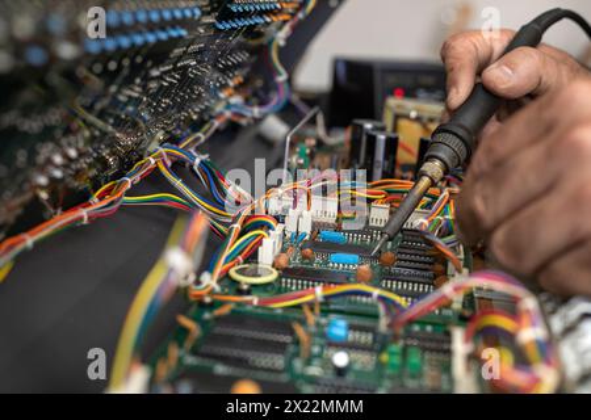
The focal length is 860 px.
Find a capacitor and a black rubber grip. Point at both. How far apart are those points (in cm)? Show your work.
Capacitor: pixel (361, 141), depth ≈ 62.0 cm
Black rubber grip: pixel (485, 99), depth ≈ 53.1 cm
Difference in the image plane ≈ 7.2 cm
Depth difference = 62.0 − 53.1 = 8.9 cm
Straight-line distance = √(difference in the image plane² + depth difference²) = √(7.2² + 8.9²) = 11.4 cm
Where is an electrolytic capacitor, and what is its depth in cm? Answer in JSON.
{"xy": [381, 155], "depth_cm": 59.2}
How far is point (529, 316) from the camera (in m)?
0.346
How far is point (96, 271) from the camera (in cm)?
42.9
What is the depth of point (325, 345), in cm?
38.9
